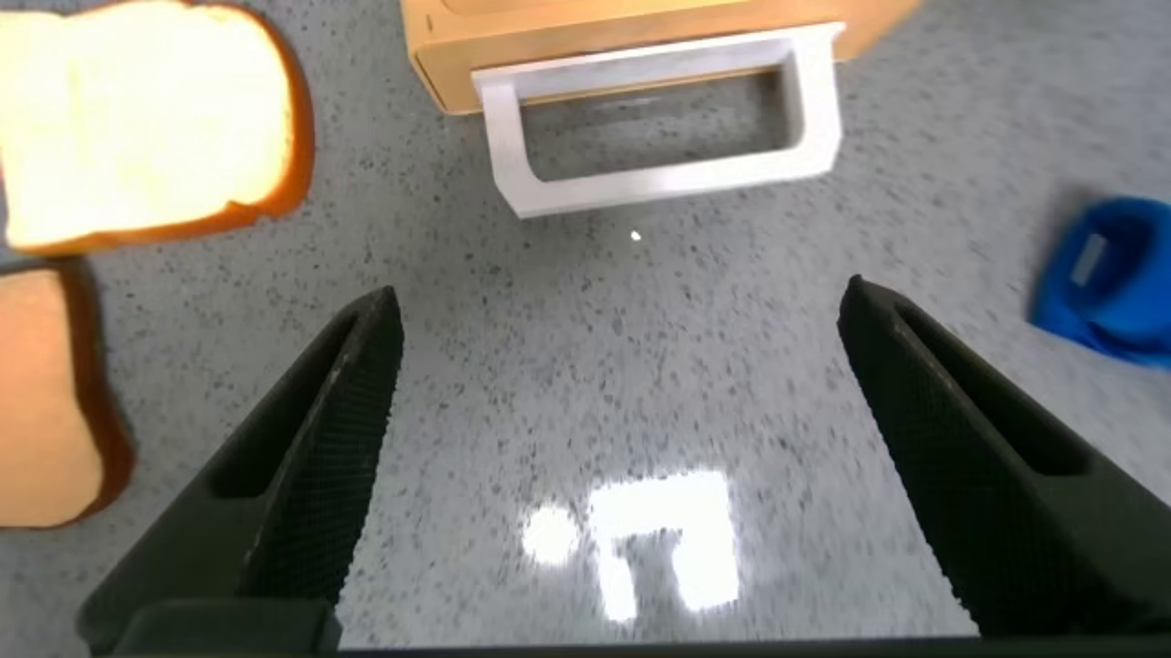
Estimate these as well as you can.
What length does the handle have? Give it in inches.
5.7

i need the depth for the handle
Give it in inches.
9.6

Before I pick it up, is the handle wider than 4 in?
No

